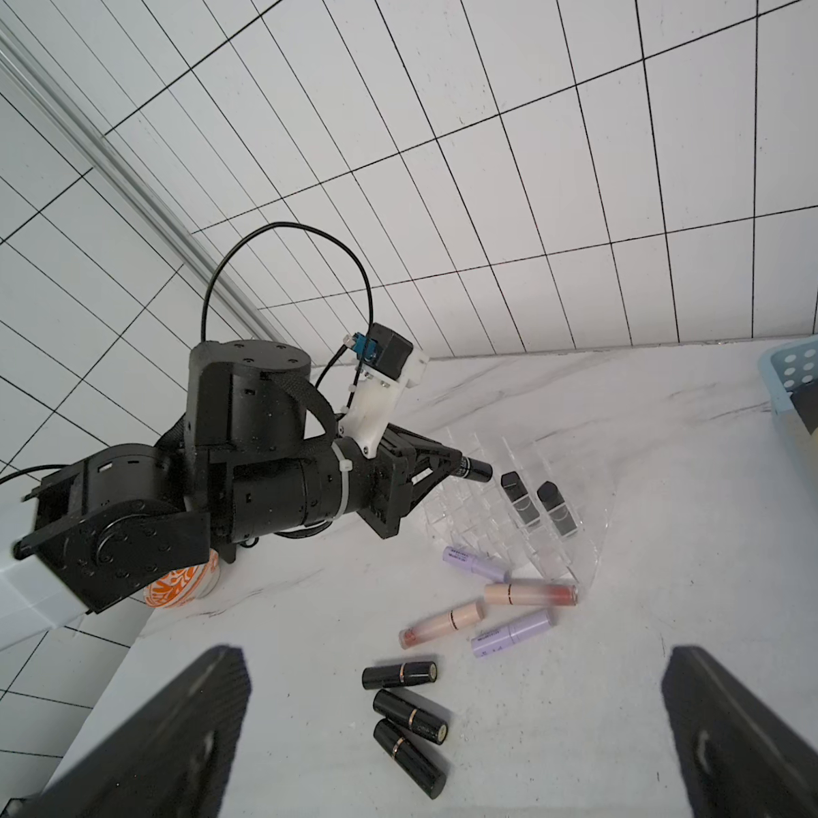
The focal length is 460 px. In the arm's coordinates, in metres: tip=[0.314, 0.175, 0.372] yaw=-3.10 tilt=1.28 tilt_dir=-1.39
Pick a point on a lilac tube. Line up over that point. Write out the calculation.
Lilac tube: pixel (534, 623)
Going straight down, the gripper lands: below the image
Gap right in the image: about -0.073 m
Gap up in the image: about 0.142 m
Image right, in the arm's axes = (cos(yaw), sin(yaw)) = (cos(-3.10), sin(-3.10)) = (-0.999, -0.042)
Image up, in the arm's axes = (-sin(yaw), cos(yaw)) = (0.042, -0.999)
Move = gap right * image right + gap up * image up = -0.073 * (-0.999, -0.042) + 0.142 * (0.042, -0.999) = (0.079, -0.139) m
Goal = tip + move = (0.314, 0.175) + (0.079, -0.139) = (0.393, 0.036) m
Distance to move = sqrt(0.079^2 + (-0.139)^2) = 0.160 m
Lined up before moving (within 0.02 m)? 0.160 >= 0.02, so no
